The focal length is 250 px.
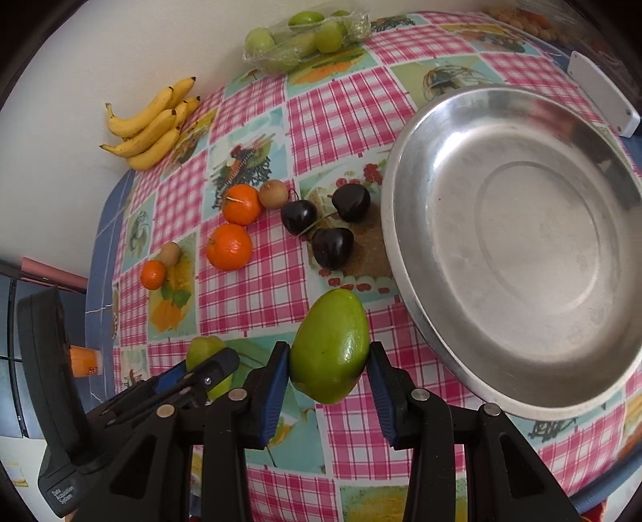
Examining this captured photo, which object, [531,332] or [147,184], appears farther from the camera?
[147,184]

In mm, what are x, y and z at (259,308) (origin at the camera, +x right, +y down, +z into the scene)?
(-53, 21, 194)

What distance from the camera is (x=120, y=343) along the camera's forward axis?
0.302 metres

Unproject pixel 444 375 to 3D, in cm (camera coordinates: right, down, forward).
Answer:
(7.4, 5.7, 13.3)

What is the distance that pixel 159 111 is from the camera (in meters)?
0.284

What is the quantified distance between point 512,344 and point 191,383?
0.197 meters

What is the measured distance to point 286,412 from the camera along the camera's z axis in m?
0.168

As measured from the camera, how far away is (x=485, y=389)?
3.74 inches

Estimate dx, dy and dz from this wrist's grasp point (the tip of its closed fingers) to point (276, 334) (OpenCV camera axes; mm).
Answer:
(-39, 3, 54)

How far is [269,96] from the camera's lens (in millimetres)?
249

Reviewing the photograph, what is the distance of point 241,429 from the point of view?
2.54 inches

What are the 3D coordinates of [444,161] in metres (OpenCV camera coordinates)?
(0.087, -0.089, 0.149)

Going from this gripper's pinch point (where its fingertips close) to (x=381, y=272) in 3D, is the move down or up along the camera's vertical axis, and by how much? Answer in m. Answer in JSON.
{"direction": "up", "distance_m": 0.044}

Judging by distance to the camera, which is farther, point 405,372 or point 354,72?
point 354,72

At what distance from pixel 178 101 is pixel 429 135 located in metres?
0.462

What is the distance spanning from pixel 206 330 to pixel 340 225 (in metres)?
0.158

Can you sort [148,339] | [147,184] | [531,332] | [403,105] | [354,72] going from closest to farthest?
[531,332] → [403,105] → [354,72] → [148,339] → [147,184]

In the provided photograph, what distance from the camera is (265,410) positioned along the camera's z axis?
7.3 cm

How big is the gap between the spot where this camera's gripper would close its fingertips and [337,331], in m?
0.026

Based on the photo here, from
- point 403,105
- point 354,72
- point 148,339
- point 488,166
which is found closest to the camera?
point 488,166

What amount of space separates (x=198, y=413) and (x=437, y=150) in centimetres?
20.4

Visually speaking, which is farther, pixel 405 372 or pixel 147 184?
pixel 147 184

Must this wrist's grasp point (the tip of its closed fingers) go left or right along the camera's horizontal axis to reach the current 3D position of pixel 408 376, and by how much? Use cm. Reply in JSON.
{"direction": "right", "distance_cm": 3.2}

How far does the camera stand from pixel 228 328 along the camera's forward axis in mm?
203

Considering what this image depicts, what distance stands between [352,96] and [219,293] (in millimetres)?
237

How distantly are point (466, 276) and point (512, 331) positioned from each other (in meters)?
0.048

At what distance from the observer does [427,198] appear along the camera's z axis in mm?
151
